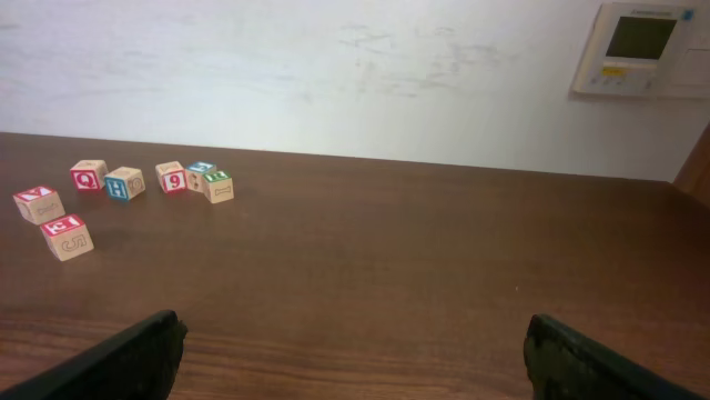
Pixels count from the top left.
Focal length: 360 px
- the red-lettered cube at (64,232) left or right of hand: left
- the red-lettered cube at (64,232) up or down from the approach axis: down
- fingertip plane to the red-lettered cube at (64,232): 23 cm
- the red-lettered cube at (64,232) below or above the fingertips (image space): above
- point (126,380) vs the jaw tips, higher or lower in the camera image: lower
